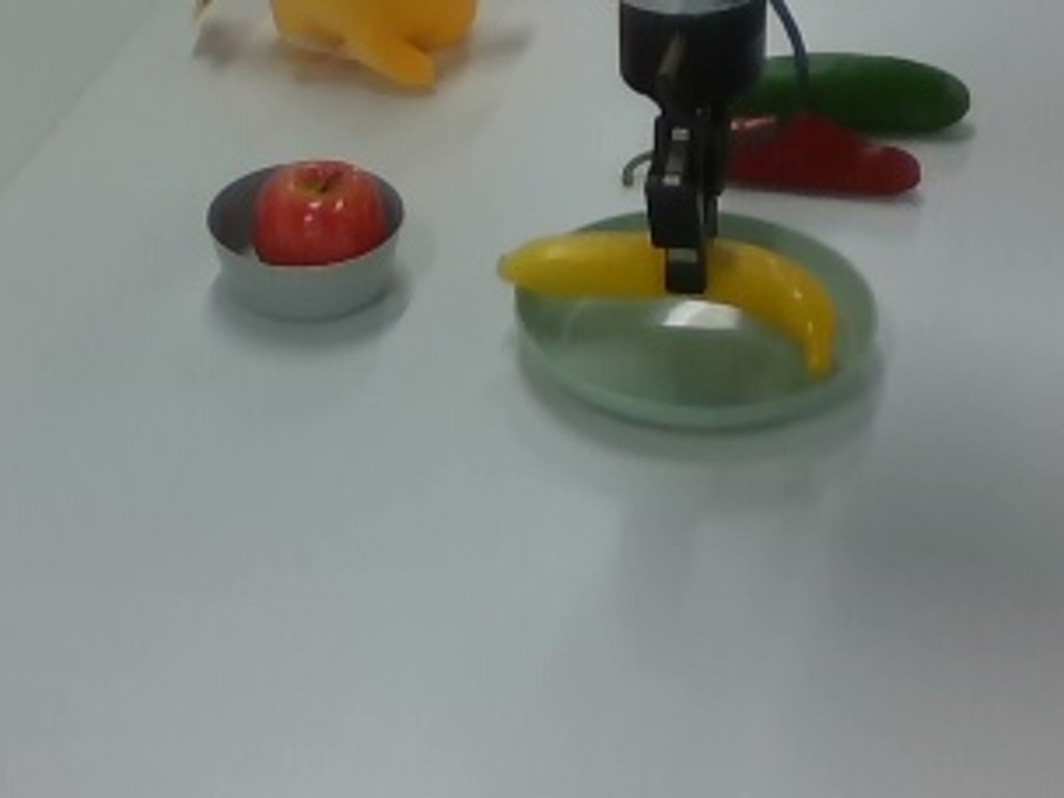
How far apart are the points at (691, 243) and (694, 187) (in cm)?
4.8
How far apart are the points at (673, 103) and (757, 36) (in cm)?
5.3
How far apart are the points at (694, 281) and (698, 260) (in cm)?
1.2
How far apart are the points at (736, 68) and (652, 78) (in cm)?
4.2
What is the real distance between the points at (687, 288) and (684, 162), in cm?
9.8
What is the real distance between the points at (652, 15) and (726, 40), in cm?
4.0
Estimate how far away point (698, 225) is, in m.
1.122
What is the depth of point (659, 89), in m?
1.104
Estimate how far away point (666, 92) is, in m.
1.103
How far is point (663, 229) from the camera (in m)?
1.135
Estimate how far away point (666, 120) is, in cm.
111.2
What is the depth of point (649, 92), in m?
1.110
